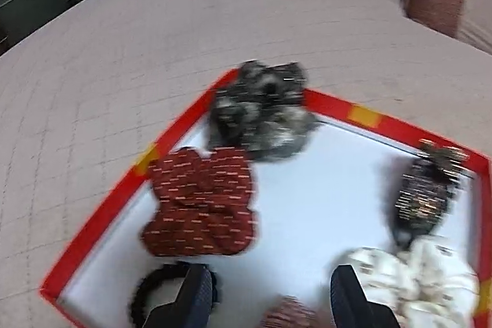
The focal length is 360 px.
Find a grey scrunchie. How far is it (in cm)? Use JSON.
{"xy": [261, 115], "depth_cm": 27.3}
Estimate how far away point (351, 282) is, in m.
0.11
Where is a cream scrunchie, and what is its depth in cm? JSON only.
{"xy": [420, 293], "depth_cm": 19.9}
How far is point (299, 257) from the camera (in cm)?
23.5
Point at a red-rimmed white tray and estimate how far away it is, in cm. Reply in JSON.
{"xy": [486, 213], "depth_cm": 25.1}
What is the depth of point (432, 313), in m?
0.18
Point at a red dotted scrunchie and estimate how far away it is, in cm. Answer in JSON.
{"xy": [200, 210], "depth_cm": 21.6}
